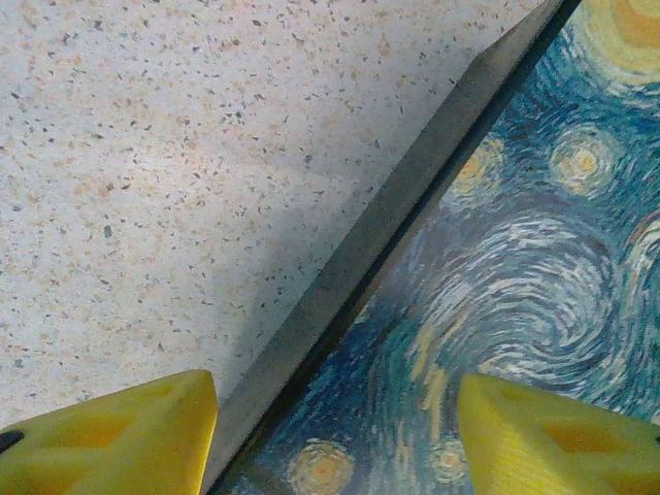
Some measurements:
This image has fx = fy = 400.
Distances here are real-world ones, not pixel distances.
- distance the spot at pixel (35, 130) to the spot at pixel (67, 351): 98 millimetres
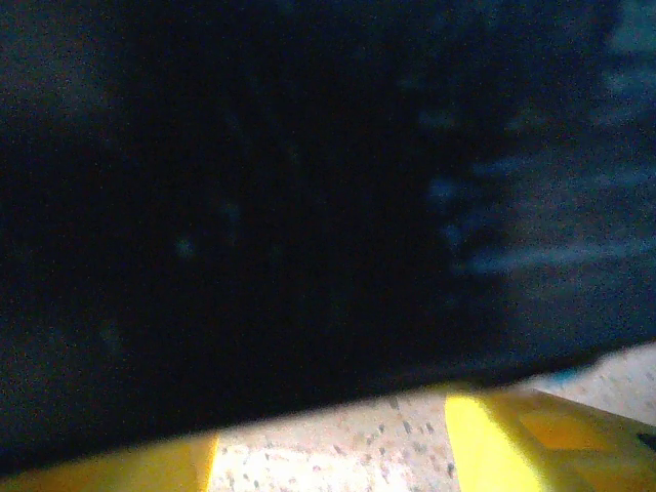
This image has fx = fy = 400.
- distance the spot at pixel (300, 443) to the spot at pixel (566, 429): 67 millimetres
